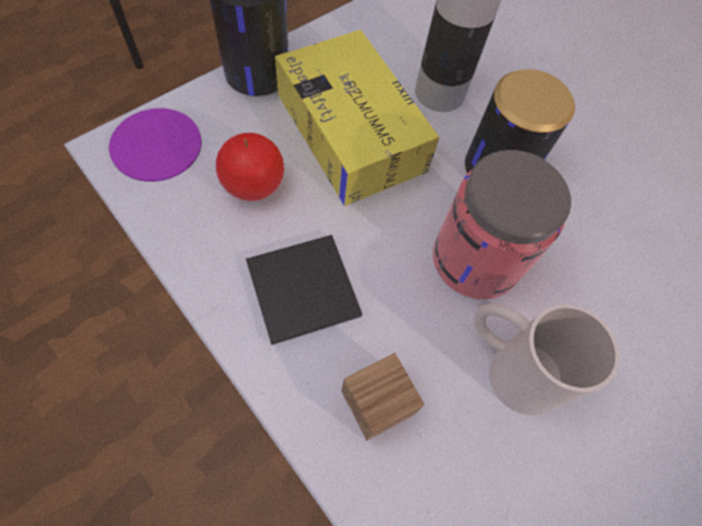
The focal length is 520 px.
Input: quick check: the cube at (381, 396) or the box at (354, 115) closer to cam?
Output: The cube.
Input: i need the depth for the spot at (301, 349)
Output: Roughly 18.2 in.
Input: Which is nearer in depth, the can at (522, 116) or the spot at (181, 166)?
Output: The can at (522, 116).
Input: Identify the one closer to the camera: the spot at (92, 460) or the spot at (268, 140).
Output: The spot at (268, 140).
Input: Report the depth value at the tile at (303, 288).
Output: Roughly 18.8 in.
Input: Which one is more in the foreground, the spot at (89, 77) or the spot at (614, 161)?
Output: The spot at (614, 161).
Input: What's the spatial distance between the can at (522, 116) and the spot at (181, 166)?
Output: Roughly 13.3 in.
